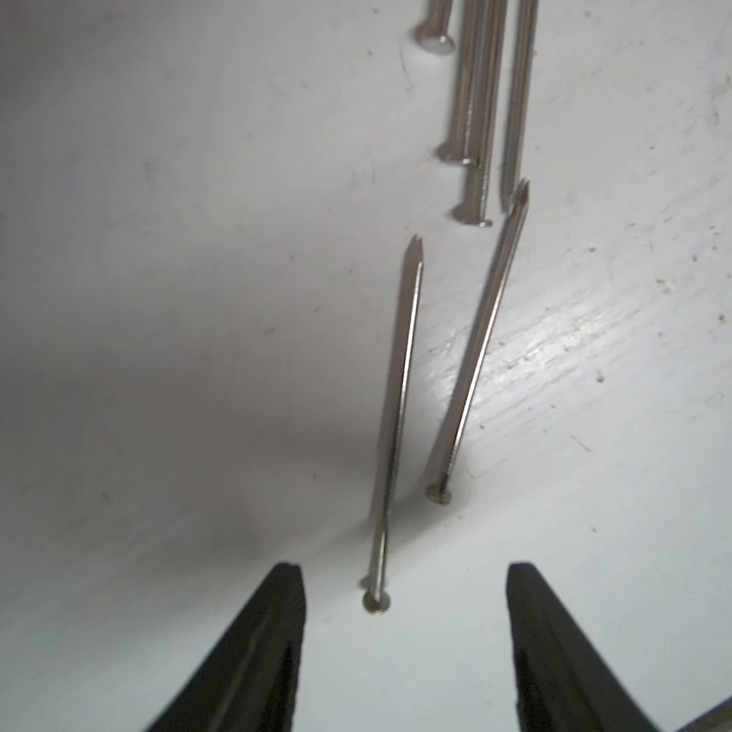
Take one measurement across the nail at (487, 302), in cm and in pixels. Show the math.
Actual size ≈ 7.5 cm
Edge pixels: (434, 500), (519, 183)
Size in the image = √((519 - 434)² + (500 - 183)²) = 328 px
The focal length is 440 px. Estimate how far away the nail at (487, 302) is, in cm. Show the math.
Distance = focal length × actual size / size in the image = 440 × 7.5 / 328 = 10.1 cm
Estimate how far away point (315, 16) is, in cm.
8.5
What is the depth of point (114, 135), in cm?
8.4
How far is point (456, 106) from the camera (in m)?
0.094
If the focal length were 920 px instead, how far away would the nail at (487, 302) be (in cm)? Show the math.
Distance = focal length × actual size / size in the image = 920 × 7.5 / 328 = 21.0 cm
